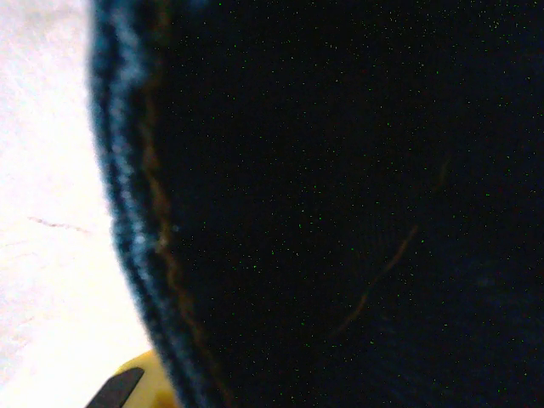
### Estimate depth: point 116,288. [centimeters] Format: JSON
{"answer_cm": 16.2}

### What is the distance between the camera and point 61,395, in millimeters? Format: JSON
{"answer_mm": 186}

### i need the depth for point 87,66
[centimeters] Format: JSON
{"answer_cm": 12.7}

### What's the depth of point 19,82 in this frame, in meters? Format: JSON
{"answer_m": 0.127}

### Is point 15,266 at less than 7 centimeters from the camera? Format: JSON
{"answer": false}

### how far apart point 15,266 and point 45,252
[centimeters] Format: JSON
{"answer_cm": 1.7}

